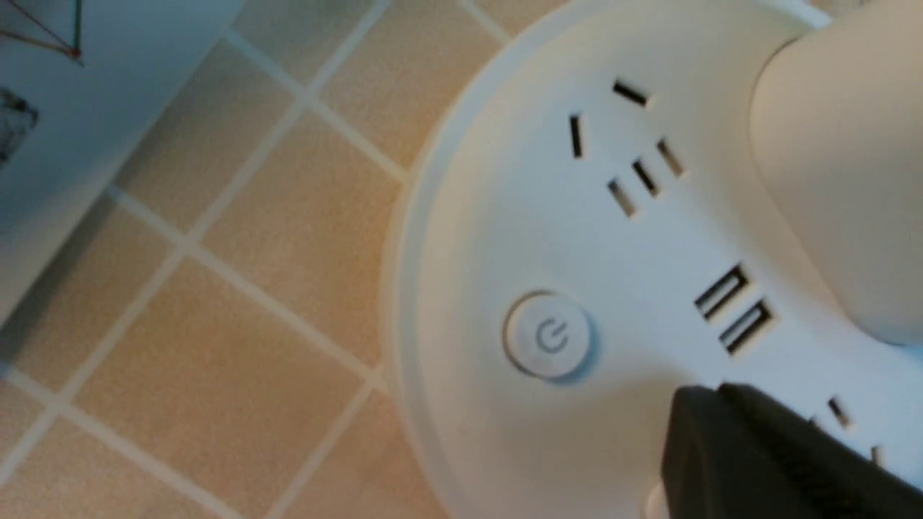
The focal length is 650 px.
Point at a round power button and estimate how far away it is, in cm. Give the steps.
Position in the image: (546, 334)
Edges: (504, 336), (590, 336)
Apparent size = 590 - 504 = 86 px
Physical size ≈ 1.6 cm
Depth = focal length × physical size / apparent size = 650 × 1.6 / 86 = 12.1 cm
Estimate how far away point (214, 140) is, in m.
0.133
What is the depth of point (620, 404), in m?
0.121
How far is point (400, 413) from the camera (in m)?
0.118
